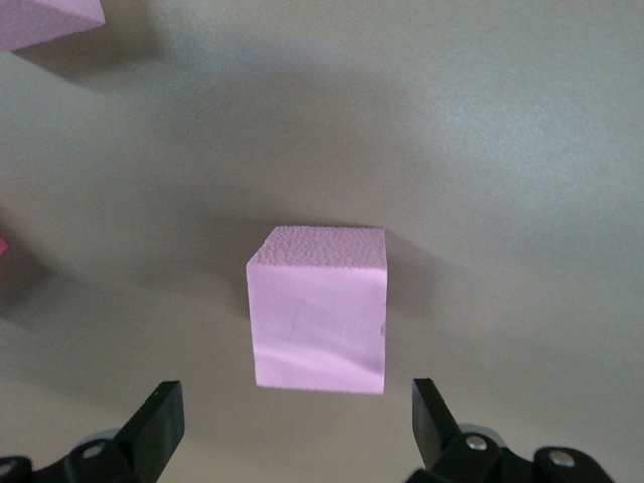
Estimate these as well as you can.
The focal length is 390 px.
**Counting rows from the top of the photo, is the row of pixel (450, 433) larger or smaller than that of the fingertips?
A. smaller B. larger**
B.

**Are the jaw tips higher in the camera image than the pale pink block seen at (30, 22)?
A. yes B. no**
B.

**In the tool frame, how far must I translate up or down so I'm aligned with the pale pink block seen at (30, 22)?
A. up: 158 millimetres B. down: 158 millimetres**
A.

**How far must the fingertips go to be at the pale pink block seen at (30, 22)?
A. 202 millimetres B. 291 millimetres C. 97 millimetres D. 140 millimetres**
A.

